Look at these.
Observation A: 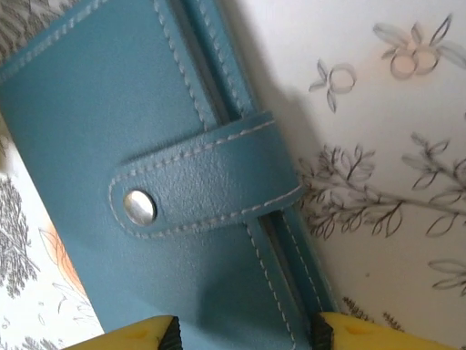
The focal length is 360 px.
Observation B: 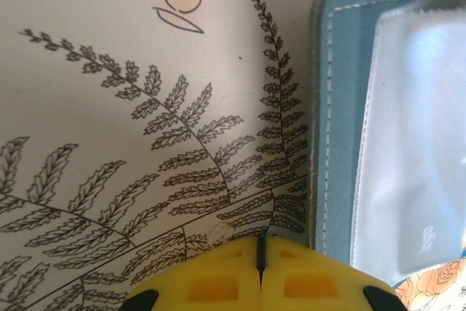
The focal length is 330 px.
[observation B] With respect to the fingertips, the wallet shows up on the right side of the frame.
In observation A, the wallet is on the left.
